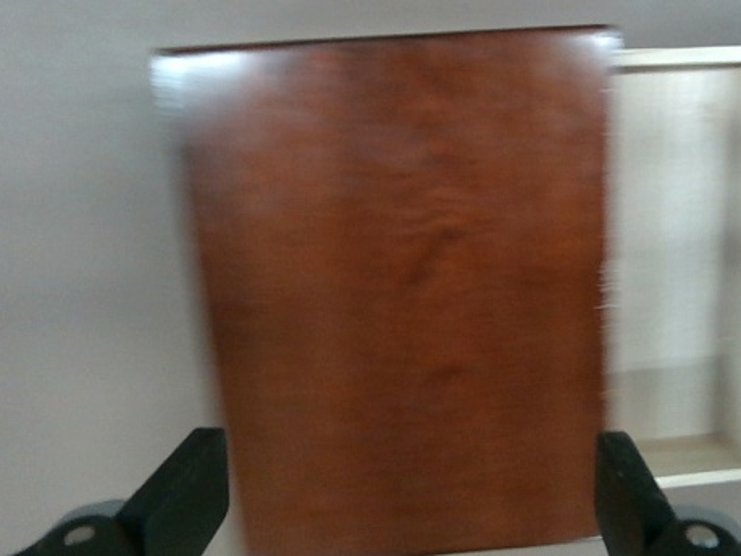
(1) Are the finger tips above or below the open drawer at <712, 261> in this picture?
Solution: below
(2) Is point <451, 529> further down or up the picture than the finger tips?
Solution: down
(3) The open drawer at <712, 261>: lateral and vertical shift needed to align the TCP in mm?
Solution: right 220, up 5
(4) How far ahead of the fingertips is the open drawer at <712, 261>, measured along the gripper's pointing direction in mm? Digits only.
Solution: 338
